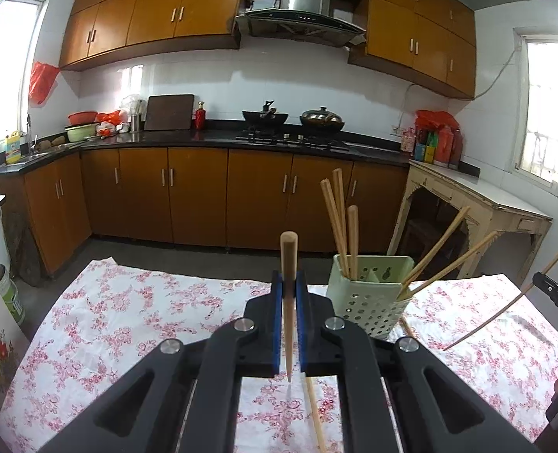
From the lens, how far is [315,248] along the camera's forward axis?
1.662 meters

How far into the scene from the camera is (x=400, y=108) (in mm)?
1726

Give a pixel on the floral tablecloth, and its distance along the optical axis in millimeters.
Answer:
(114, 335), 289 millimeters

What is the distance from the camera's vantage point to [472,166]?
147.9cm

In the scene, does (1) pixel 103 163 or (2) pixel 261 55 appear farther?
(2) pixel 261 55

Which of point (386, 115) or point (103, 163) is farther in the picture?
point (386, 115)

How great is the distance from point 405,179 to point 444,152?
0.562 meters

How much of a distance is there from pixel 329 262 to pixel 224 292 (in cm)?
129.6

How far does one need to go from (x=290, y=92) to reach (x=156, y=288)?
1740 mm

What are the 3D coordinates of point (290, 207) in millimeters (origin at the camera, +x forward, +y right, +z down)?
(1497, 69, -118)

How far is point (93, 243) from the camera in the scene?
1456 millimetres

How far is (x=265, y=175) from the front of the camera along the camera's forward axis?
1.391 m

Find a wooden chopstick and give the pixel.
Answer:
(288,276)

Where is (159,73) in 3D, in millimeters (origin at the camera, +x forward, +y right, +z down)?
(1500, -1008, -1253)

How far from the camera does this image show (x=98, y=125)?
1459mm

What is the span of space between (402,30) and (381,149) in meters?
1.051

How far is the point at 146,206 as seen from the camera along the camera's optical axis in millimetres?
1424

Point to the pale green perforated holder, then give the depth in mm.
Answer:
(367, 296), 290 mm

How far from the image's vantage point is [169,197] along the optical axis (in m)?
1.410

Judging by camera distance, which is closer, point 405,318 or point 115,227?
point 405,318
